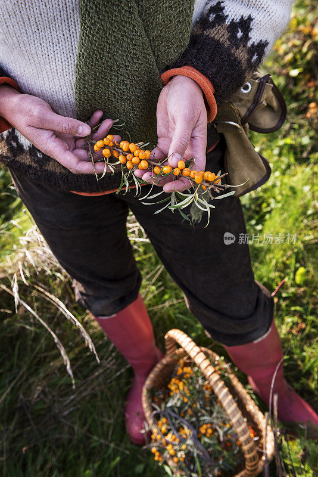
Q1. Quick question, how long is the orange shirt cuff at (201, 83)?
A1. 3.5 in

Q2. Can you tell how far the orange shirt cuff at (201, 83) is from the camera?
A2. 32.4 in

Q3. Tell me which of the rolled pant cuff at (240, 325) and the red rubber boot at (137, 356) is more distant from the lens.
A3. the red rubber boot

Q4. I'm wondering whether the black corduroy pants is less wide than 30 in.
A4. yep

